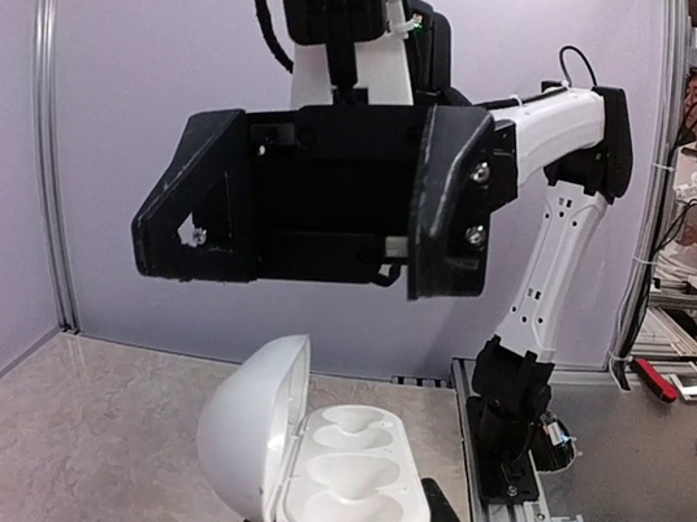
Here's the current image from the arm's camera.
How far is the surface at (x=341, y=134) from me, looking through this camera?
15.6 centimetres

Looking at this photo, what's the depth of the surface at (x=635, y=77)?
55.8 centimetres

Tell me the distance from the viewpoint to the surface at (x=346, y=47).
15.6 centimetres

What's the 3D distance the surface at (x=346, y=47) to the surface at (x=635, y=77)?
62.0 centimetres

